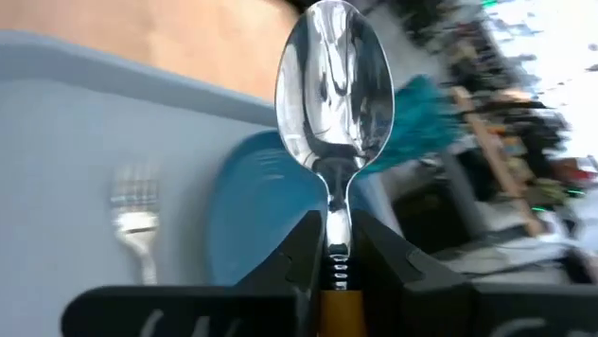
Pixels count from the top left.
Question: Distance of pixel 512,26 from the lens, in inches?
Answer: About 133.7 inches.

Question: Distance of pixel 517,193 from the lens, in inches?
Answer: About 73.1 inches.

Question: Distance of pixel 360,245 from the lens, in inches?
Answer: About 3.2 inches.

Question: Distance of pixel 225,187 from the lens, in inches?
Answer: About 9.9 inches.

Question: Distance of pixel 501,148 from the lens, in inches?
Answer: About 86.2 inches.

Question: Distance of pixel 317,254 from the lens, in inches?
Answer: About 2.8 inches.

